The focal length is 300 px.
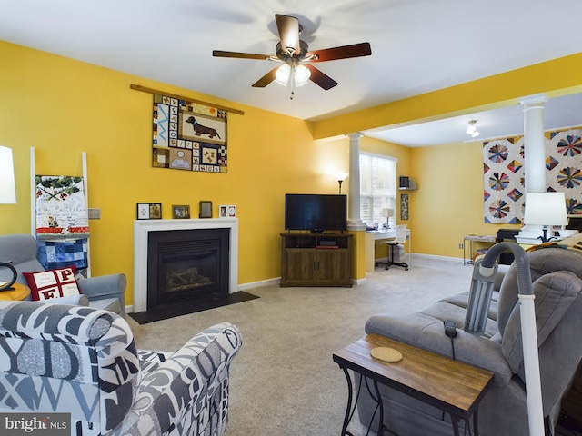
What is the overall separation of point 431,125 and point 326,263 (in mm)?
3275

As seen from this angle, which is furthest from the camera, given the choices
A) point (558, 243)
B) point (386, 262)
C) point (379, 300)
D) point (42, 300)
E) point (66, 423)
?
point (386, 262)

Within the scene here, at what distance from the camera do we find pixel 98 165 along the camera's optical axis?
326cm

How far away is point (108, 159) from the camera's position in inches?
130

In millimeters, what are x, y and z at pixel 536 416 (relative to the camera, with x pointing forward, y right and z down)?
(911, 747, 606)

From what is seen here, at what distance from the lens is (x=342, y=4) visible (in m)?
2.21

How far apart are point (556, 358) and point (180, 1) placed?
9.99 ft

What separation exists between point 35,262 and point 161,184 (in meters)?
1.48

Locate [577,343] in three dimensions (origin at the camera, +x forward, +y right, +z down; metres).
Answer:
(1.18, 1.13, 0.50)

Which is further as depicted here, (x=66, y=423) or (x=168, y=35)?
(x=168, y=35)

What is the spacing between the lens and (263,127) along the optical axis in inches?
182

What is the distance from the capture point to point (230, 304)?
378 cm

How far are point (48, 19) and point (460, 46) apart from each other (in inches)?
139

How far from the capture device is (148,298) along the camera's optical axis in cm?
358

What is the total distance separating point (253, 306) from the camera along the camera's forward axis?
12.2 feet

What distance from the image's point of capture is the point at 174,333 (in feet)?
9.45

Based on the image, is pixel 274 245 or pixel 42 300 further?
pixel 274 245

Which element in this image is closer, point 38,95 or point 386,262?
point 38,95

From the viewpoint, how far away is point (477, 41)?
2.65 metres

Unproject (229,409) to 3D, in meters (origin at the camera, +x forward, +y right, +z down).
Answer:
(1.84, -0.38, 1.18)

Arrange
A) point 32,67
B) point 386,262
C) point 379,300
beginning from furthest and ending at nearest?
point 386,262, point 379,300, point 32,67

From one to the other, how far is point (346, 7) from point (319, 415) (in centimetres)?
281

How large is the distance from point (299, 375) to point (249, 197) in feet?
9.28
